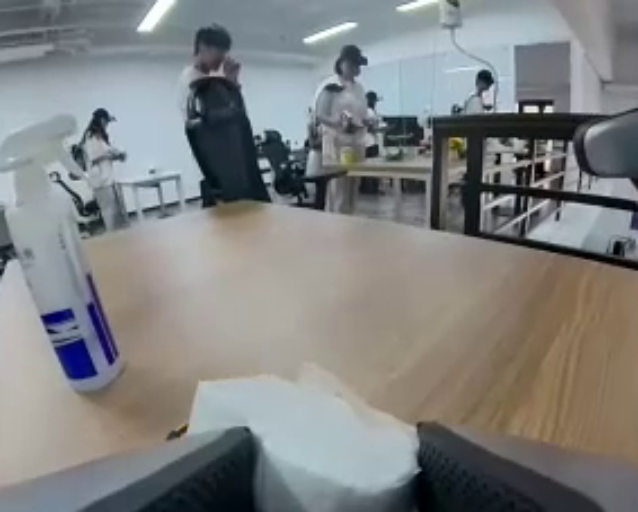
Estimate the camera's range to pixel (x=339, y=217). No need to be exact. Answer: Close to 35 in.
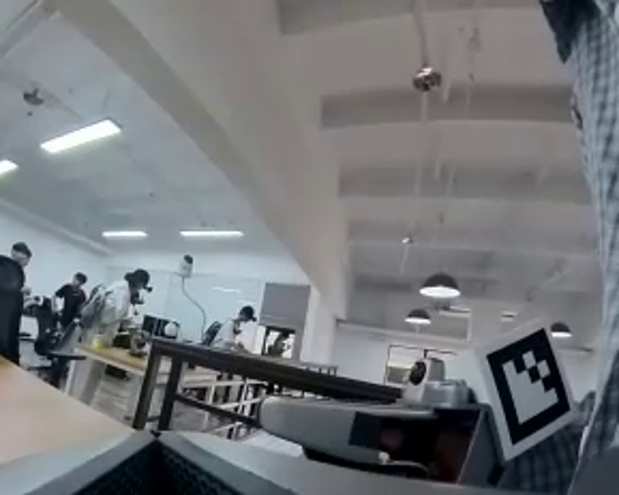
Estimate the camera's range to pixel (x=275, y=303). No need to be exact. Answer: Close to 235 in.
